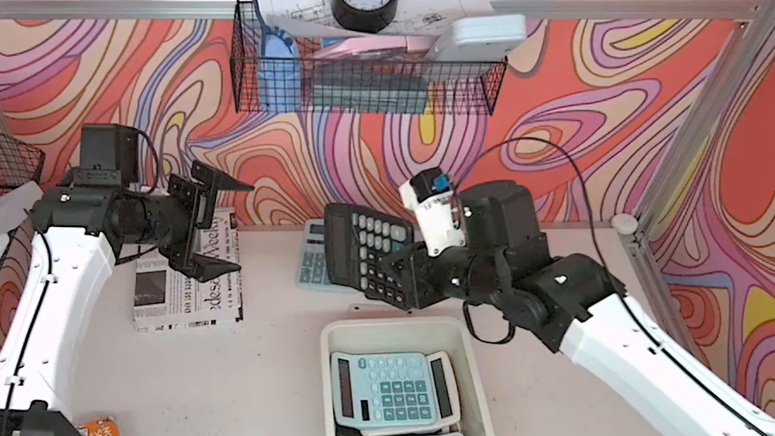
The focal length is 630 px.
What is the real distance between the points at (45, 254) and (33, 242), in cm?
2.4
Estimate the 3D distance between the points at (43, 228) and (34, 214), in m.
0.022
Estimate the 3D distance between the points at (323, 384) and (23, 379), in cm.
43.3
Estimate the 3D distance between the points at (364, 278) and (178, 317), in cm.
37.7
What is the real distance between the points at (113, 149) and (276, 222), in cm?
63.9
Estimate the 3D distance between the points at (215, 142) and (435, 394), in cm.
58.2
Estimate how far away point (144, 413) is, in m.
0.979
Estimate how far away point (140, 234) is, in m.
0.685
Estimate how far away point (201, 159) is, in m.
1.143
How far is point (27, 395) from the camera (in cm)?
48.2
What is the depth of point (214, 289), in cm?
108.1
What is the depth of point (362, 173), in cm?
117.9
